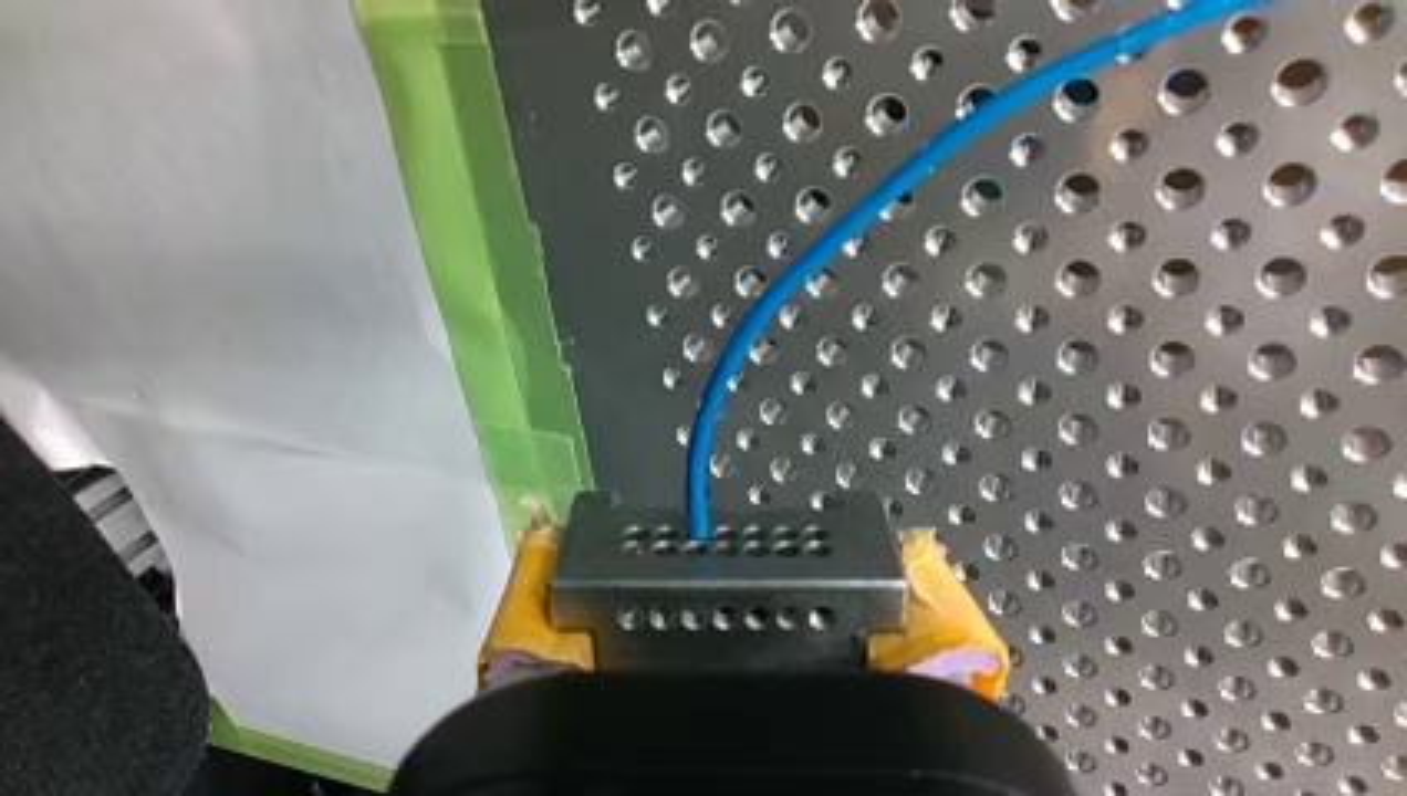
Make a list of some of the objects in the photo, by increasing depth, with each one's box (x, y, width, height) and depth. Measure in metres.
- green tape: [212, 0, 379, 789], 0.264 m
- white paper sheet: [0, 0, 508, 766], 0.357 m
- black fabric object: [0, 421, 209, 375], 0.515 m

